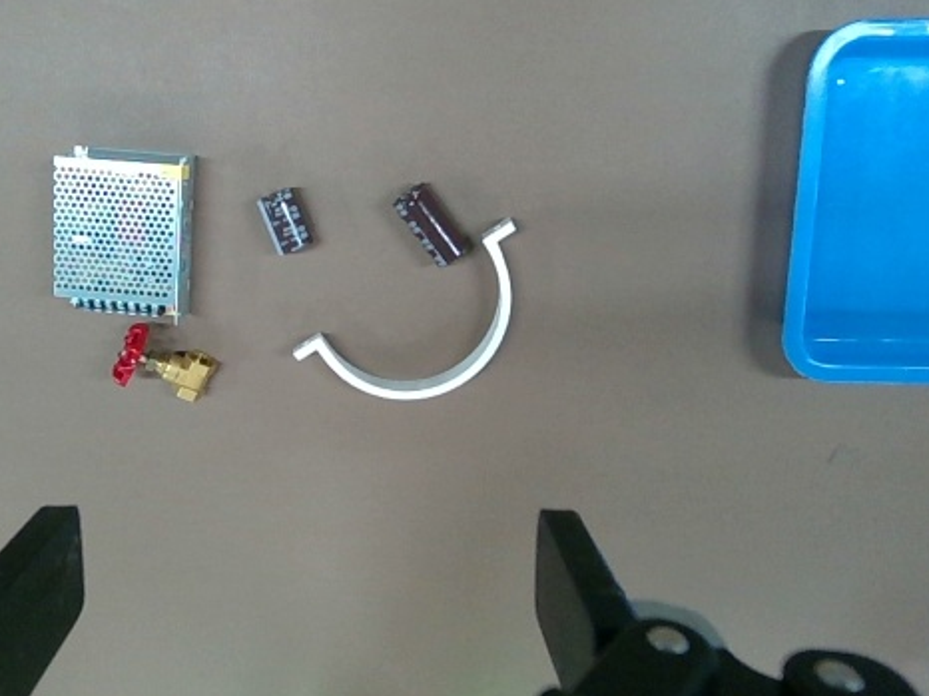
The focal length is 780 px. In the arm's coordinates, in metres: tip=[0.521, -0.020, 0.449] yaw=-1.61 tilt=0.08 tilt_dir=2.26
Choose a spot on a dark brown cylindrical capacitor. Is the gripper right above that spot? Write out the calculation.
Dark brown cylindrical capacitor: pixel (419, 206)
Where the gripper would land: (379, 256)
Offset right in the picture ≈ 0.031 m
Offset up in the picture ≈ 0.041 m
Picture right, in the arm's axes = (cos(yaw), sin(yaw)) = (cos(-1.61), sin(-1.61)) = (-0.039, -0.999)
Picture up, in the arm's axes = (-sin(yaw), cos(yaw)) = (0.999, -0.039)
Move = offset right * picture right + offset up * picture up = 0.031 * (-0.039, -0.999) + 0.041 * (0.999, -0.039) = (0.040, -0.033) m
New position = tip + move = (0.521, -0.020) + (0.040, -0.033) = (0.561, -0.053) m
Distance to move = sqrt(0.040^2 + (-0.033)^2) = 0.052 m
Lined up (within 0.02 m)? 0.052 >= 0.02, so no
